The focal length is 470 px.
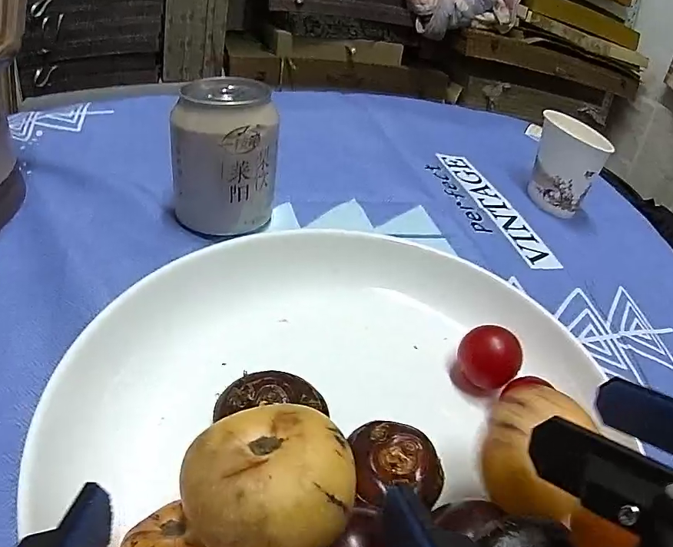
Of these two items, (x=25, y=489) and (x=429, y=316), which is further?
(x=429, y=316)

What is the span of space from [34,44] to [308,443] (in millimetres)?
1301

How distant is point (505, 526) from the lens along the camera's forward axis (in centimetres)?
11.0

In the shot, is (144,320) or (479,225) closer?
(144,320)

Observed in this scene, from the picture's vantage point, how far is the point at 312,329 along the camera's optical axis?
0.231m

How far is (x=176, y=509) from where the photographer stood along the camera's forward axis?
12.6 centimetres

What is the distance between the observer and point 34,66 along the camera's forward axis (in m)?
0.983

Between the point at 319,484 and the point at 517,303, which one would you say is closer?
the point at 319,484

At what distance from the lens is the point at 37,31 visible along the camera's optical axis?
92.9cm

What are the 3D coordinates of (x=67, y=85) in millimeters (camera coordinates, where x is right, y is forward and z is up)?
(-679, 1058, 545)

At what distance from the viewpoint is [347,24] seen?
1.154 meters

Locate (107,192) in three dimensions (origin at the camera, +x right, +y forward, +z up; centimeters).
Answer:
(-16.3, 31.6, 6.5)

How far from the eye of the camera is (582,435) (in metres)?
0.110

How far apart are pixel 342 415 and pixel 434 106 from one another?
0.489 meters

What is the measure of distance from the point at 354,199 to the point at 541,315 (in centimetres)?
17.1

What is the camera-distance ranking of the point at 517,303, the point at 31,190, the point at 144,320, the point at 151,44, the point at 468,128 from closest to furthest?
the point at 144,320 < the point at 517,303 < the point at 31,190 < the point at 468,128 < the point at 151,44

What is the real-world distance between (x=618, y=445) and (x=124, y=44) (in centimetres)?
129.5

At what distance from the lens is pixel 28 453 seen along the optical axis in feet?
0.402

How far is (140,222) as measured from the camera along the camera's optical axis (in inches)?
11.48

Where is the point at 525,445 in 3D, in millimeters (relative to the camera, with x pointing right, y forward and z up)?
(77, 168, -63)

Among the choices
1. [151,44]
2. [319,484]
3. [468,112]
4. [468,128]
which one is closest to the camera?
[319,484]

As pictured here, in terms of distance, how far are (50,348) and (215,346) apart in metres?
0.086

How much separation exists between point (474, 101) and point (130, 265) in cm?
126.9
